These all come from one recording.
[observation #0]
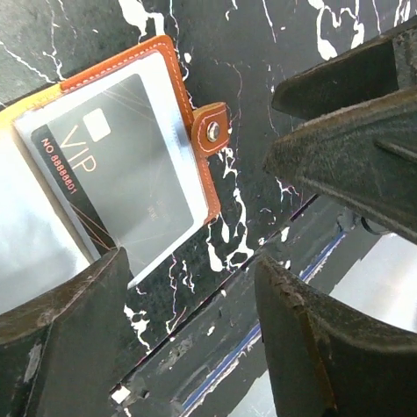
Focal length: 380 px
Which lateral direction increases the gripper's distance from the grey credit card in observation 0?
right

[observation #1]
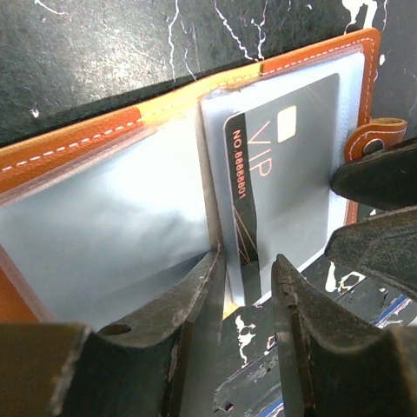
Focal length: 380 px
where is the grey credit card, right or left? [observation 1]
right

